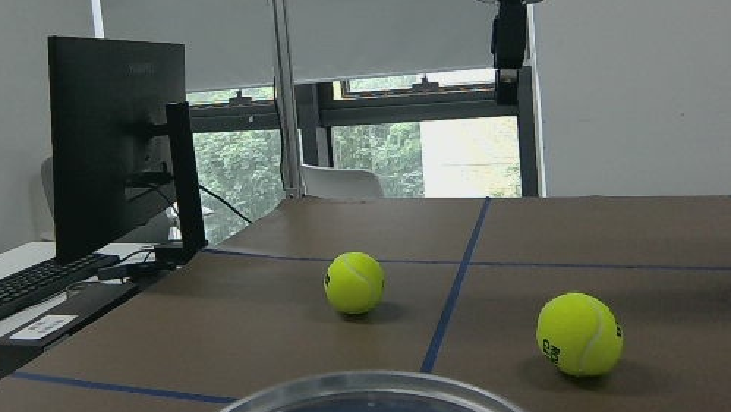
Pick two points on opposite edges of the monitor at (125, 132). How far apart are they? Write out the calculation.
True size ≈ 31.0 cm
Opposite edges: (123, 42), (129, 231)
Apparent size = √((129 − 123)² + (231 − 42)²) = 189 px
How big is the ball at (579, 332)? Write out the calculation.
True size ≈ 6.6 cm
Opposite edges: (579, 293), (579, 376)
Apparent size = 376 − 293 = 83 px
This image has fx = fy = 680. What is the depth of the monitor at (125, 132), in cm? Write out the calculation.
Distance from the camera = focal length × true size ÷ apparent size = 680 × 31.0 ÷ 189 = 111.5 cm
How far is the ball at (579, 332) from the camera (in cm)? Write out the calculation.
Distance from the camera = focal length × true size ÷ apparent size = 680 × 6.6 ÷ 83 = 54.1 cm
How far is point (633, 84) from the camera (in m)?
2.226
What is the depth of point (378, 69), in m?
2.510
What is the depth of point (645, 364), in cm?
59.1
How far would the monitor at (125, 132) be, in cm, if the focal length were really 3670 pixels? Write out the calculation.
Distance from the camera = focal length × true size ÷ apparent size = 3670 × 31.0 ÷ 189 = 602.0 cm
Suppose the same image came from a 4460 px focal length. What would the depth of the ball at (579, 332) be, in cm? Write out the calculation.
Distance from the camera = focal length × true size ÷ apparent size = 4460 × 6.6 ÷ 83 = 354.7 cm
